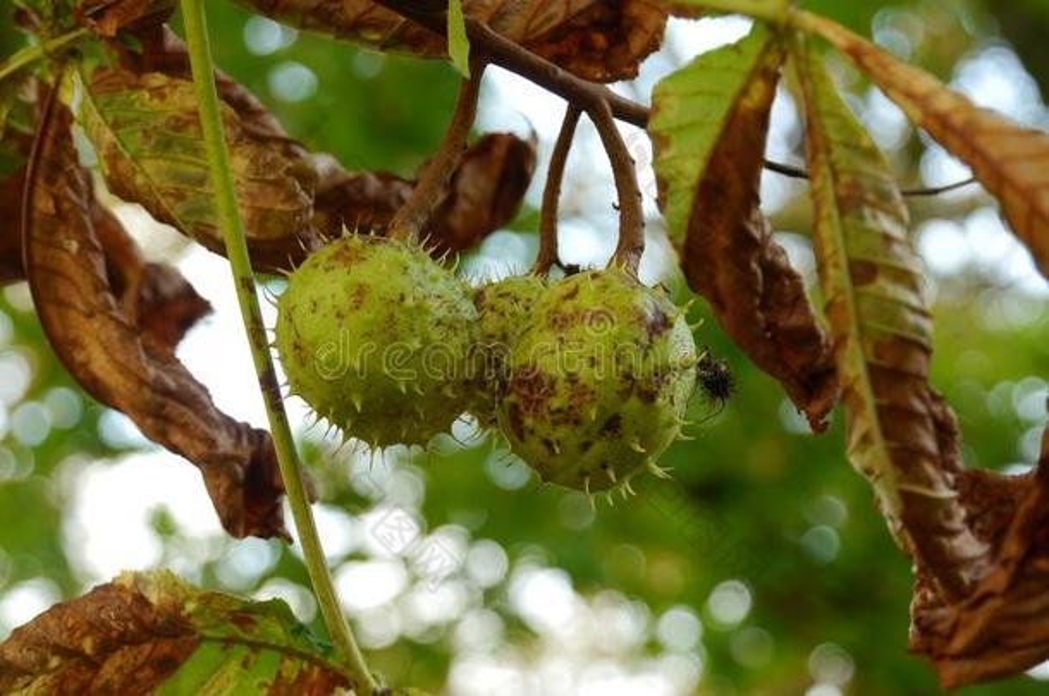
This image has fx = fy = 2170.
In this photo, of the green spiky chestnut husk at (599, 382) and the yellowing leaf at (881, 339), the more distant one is the green spiky chestnut husk.
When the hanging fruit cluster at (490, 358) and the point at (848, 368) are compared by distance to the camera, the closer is the point at (848, 368).
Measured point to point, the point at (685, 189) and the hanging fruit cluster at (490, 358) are 3.6 inches apart.
